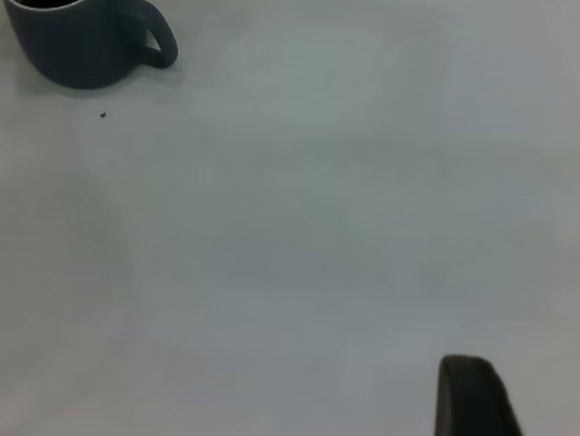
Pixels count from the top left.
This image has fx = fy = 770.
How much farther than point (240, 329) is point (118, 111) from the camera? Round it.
~7cm
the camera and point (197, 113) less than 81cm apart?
Yes
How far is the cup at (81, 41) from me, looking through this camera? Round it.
~48cm
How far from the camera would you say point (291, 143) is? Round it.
~50cm
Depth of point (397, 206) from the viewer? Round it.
~48cm
